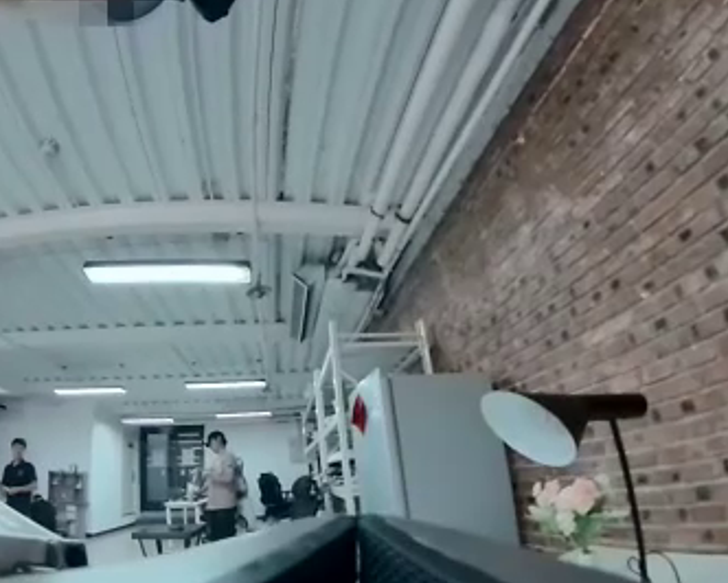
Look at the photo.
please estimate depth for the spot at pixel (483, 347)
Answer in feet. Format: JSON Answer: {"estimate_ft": 5.2}
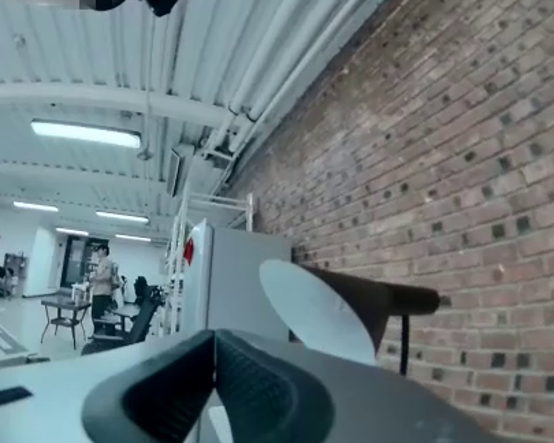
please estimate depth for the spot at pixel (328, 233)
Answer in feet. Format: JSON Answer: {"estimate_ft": 3.7}
